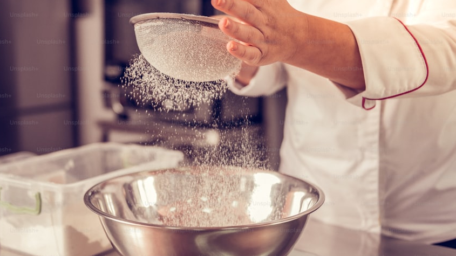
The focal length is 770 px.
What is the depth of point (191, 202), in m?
1.119
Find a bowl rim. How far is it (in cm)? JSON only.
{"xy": [201, 228], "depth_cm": 92.0}
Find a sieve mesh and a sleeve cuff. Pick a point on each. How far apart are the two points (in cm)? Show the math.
Sieve mesh: at (185, 47), depth: about 103.7 cm
Sleeve cuff: at (386, 60), depth: about 106.8 cm
Gap in the image plane: about 27.8 cm
Depth gap = 106.8 - 103.7 = 3.1 cm
Total distance = sqrt(gap in the image plane^2 + depth gap^2) = sqrt(27.8^2 + 3.1^2) = 28.0 cm
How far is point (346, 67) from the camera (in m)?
1.083
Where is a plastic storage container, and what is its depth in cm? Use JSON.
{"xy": [60, 194], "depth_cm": 109.2}
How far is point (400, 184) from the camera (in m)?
1.291
